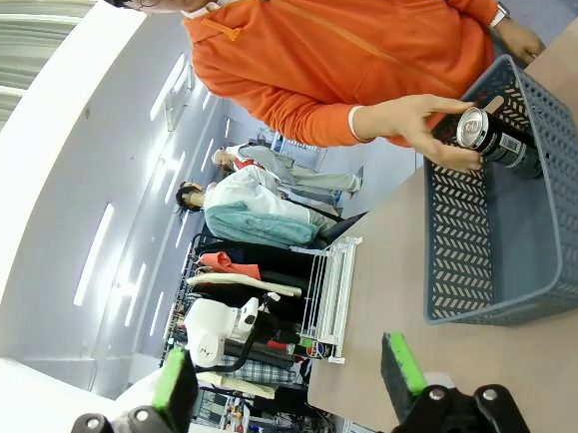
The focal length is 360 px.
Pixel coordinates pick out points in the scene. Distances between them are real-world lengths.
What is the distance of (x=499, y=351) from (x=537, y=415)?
161mm

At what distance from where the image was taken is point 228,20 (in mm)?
654

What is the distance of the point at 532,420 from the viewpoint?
1.210 ft

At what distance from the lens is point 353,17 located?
0.624 meters

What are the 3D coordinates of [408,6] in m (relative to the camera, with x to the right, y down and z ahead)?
(0.237, -0.420, 0.617)

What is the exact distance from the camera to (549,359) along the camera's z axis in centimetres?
38.7

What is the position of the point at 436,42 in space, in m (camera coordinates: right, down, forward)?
(0.294, -0.350, 0.631)

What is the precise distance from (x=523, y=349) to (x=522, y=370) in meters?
0.034

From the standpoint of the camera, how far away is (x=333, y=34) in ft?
2.127

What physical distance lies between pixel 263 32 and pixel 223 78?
0.470ft

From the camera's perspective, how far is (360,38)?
646mm

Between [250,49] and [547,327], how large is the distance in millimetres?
722

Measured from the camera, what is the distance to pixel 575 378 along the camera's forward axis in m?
0.322

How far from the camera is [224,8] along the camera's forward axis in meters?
0.644

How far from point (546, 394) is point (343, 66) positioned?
0.669m

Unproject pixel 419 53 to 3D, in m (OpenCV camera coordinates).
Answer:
(0.259, -0.326, 0.645)

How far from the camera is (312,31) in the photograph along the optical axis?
25.61 inches
